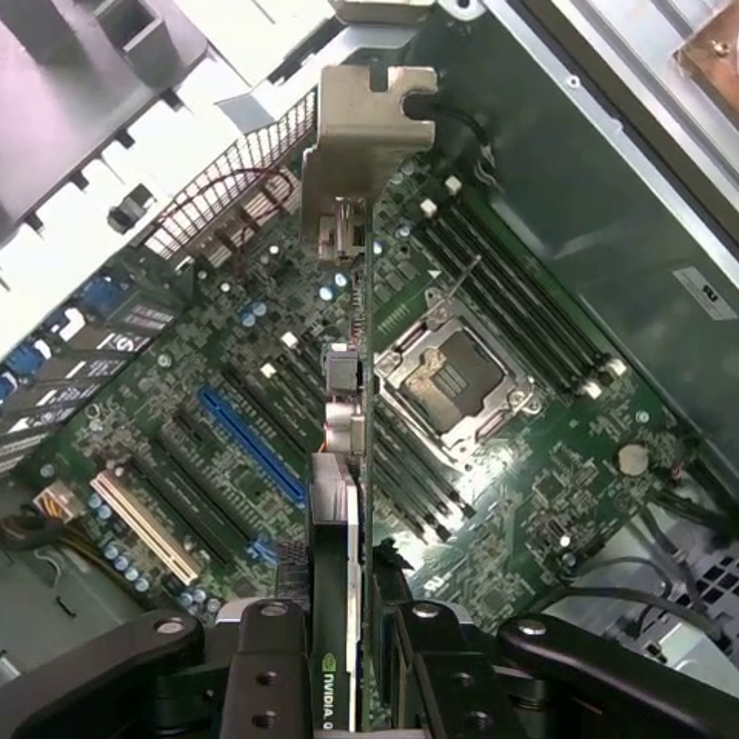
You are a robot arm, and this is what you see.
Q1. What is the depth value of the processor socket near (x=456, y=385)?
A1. Somewhere near 37.3 centimeters.

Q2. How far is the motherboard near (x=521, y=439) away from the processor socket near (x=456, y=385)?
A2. Approximately 5.3 centimeters.

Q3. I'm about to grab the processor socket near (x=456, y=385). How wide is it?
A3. The processor socket near (x=456, y=385): about 8.1 centimeters.

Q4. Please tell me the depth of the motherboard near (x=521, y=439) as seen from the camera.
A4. About 37.6 centimeters.

